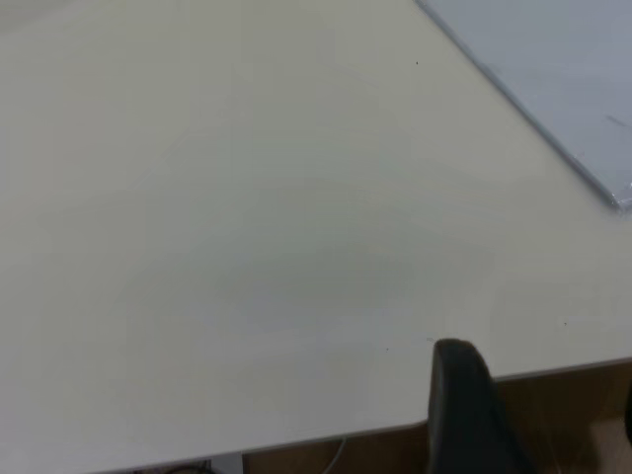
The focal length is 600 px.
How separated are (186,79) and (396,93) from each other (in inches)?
8.06

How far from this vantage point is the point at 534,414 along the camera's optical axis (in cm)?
117.9

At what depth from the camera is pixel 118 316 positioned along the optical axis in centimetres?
49.1

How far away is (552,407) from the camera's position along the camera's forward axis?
1181 millimetres

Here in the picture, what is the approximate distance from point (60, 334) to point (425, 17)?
452 millimetres

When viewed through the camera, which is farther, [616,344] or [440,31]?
[440,31]

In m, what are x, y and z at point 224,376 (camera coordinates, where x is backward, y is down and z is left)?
(-0.466, 0.102, 0.075)

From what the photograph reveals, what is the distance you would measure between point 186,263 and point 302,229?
4.02 inches

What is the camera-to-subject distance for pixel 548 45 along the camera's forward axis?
58.9cm

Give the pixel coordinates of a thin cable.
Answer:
(337,456)

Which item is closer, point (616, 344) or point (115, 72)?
point (616, 344)

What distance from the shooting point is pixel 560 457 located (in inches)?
45.49

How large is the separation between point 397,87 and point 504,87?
9.9 cm

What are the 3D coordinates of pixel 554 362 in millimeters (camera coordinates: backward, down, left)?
(-464, 90, -176)

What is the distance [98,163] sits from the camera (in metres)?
0.556

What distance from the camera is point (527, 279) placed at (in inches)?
19.40

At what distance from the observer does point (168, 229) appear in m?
0.523
